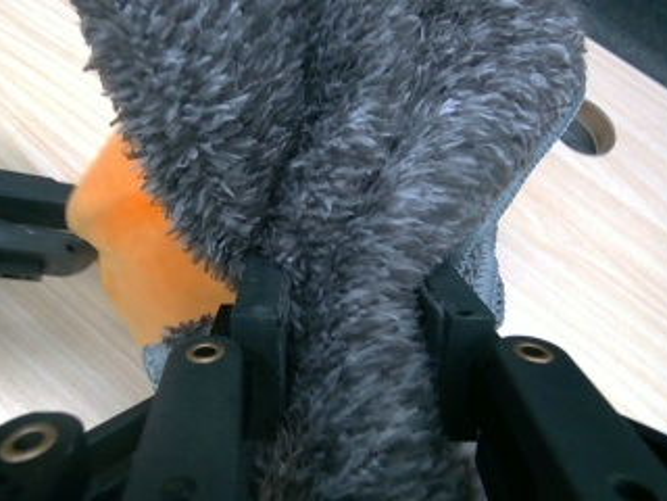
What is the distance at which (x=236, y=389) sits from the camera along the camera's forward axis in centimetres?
6.1

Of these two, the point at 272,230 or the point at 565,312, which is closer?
the point at 272,230

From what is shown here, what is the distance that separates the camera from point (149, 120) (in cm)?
8.0

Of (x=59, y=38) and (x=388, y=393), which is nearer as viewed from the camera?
(x=388, y=393)

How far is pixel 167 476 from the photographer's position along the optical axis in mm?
47

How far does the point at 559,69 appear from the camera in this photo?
0.290 ft

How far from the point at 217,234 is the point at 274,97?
0.029 metres

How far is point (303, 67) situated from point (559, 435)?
74 mm

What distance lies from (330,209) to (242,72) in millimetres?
30

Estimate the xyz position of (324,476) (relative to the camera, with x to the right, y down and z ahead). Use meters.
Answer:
(-0.002, 0.037, 0.073)

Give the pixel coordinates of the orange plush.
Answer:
(134, 251)

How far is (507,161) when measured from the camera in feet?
0.282

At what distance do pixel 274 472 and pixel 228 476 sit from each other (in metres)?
0.032

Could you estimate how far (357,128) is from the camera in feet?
0.288

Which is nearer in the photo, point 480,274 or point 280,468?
point 280,468

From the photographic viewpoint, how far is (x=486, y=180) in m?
0.085

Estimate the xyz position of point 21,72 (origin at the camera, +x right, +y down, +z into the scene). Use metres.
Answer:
(-0.172, -0.099, 0.238)

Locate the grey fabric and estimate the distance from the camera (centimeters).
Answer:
(332, 134), 8.9 centimeters

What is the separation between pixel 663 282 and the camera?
28.1 cm
